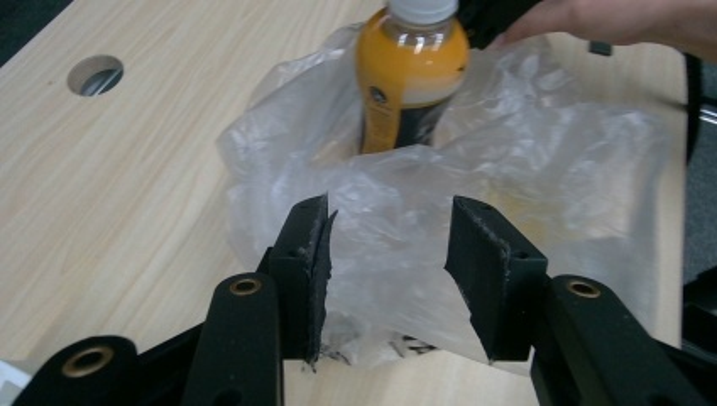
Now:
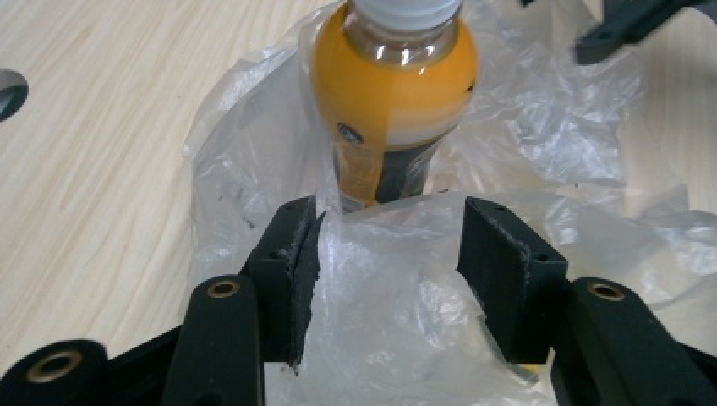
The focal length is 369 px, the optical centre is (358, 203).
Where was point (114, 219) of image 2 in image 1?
[182, 172]
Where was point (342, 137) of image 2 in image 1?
[372, 98]
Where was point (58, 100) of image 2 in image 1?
[145, 81]
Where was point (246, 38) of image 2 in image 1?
[295, 43]
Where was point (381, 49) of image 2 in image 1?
[404, 36]
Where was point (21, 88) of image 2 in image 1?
[117, 70]
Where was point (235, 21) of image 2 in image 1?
[288, 30]
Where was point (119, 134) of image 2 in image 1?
[190, 109]
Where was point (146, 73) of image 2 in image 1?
[214, 65]
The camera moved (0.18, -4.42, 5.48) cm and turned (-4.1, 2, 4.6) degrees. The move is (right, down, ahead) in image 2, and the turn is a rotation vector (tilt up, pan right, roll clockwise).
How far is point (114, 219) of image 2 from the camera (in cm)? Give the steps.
Match in image 1: (182, 172)
Lens distortion: small
With the camera's turn undone = (182, 172) rotated by (4.1, -2, -4.6) degrees = (161, 160)
Parallax in y = 160 - 219 = -59 px
Pixels from centre = 160 - 203 = -43 px
Depth = (focal length * move down - pixels from centre * move ahead) / parallax = (369 * (-4.42) - (-43) * 5.48) / (-59) = (-1630.98 - (-235.64)) / (-59) = -1395.34 / (-59) = 23.6 cm
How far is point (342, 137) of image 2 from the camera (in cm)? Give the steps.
Match in image 1: (372, 98)
Lens distortion: small
With the camera's turn undone = (372, 98) rotated by (4.1, -2, -4.6) degrees = (350, 69)
Parallax in y = 69 - 137 = -68 px
Pixels from centre = 69 - 203 = -134 px
Depth = (focal length * move down - pixels from centre * move ahead) / parallax = (369 * (-4.42) - (-134) * 5.48) / (-68) = (-1630.98 - (-734.32)) / (-68) = -896.66 / (-68) = 13.2 cm
